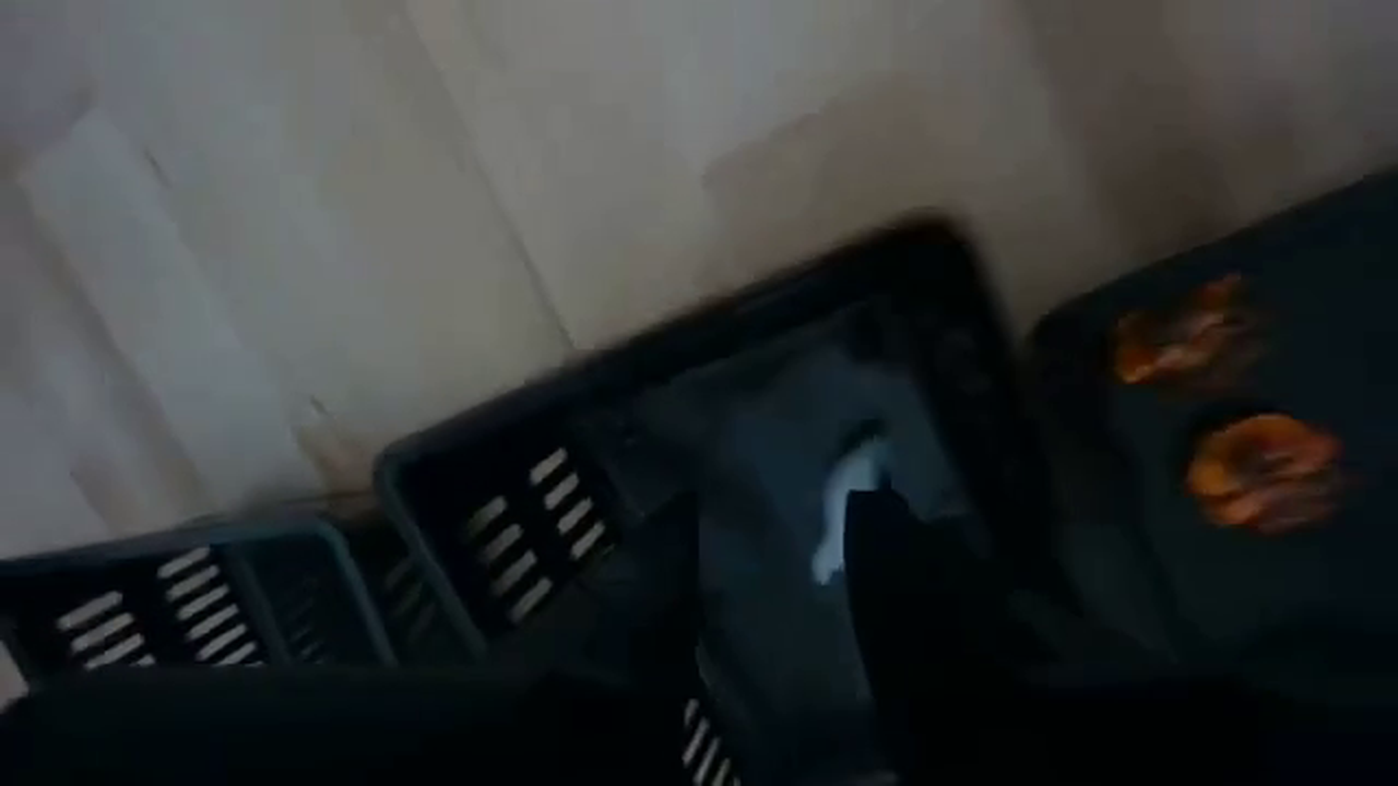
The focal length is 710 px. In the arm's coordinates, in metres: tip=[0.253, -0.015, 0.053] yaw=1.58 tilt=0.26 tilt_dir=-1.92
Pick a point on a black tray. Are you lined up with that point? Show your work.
Black tray: pixel (647, 442)
Going straight down, the gripper lands at: (812, 415)
Gap right in the picture ≈ -0.039 m
Gap up in the picture ≈ -0.009 m
Picture right, in the arm's axes = (cos(yaw), sin(yaw)) = (cos(1.58), sin(1.58)) = (-0.009, 1.000)
Picture up, in the arm's axes = (-sin(yaw), cos(yaw)) = (-1.000, -0.009)
Move = gap right * picture right + gap up * picture up = -0.039 * (-0.009, 1.000) + (-0.009) * (-1.000, -0.009) = (0.009, -0.039) m
Target = tip + move = (0.253, -0.015) + (0.009, -0.039) = (0.262, -0.054) m
Length of the move = sqrt(0.009^2 + (-0.039)^2) = 0.040 m
Lined up (within 0.02 m)? 0.040 >= 0.02, so no
